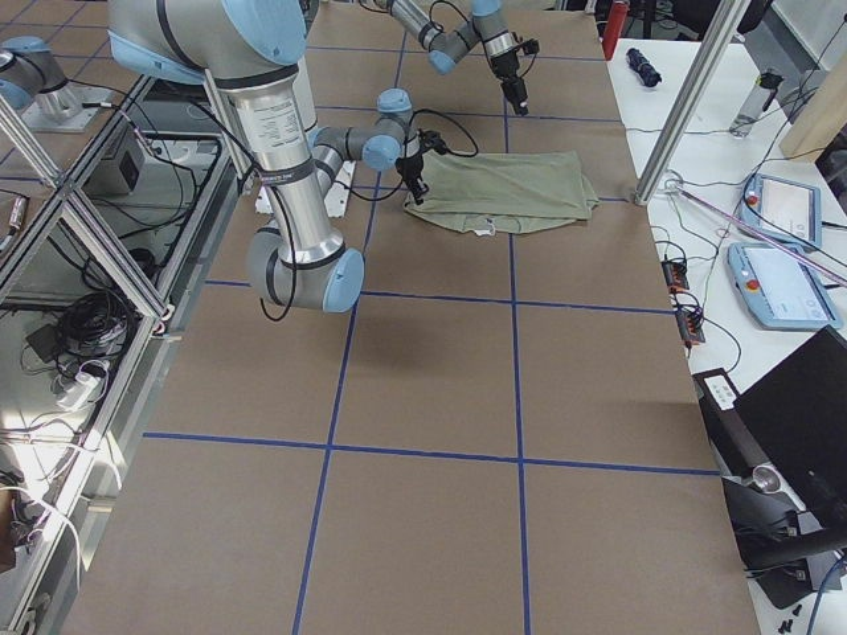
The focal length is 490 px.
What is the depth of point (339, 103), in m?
1.727
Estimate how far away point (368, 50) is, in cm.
194.8
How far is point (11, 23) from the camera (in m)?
2.094
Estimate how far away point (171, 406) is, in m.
1.067
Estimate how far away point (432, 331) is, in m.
1.185
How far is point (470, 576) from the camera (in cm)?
88.5
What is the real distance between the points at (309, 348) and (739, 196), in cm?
145.0
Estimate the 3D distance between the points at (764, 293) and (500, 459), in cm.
91.6
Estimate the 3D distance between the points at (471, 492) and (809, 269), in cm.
118.5
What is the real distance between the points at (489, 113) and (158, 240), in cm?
164.5
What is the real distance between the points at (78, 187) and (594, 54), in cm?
193.6
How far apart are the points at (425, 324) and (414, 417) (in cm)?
23.9
